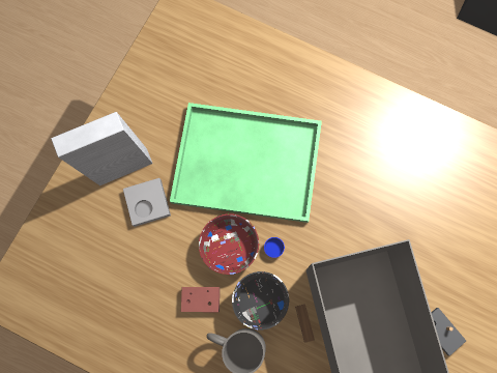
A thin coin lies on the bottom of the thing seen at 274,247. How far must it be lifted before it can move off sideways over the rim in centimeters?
1.4 centimeters
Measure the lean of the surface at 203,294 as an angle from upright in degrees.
88°
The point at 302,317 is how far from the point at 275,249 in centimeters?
13.7 centimeters
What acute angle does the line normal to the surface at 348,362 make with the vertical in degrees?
0°
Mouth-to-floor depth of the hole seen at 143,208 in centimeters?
1.0 centimeters
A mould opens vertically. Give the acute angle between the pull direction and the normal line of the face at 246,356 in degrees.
0°
